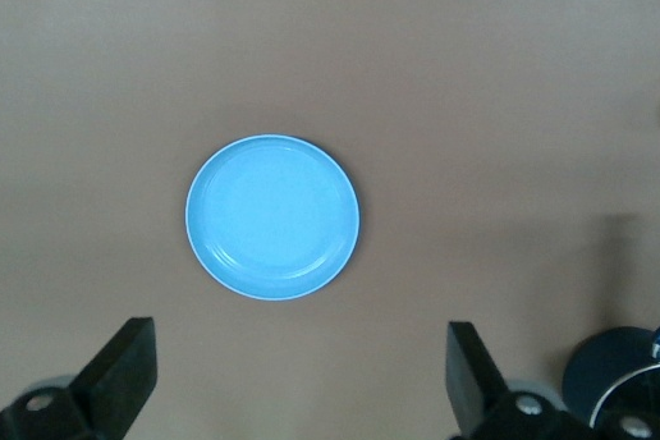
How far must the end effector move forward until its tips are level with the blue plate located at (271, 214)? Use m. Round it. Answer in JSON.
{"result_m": 0.41}
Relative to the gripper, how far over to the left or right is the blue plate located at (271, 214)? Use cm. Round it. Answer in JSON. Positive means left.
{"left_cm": 6}
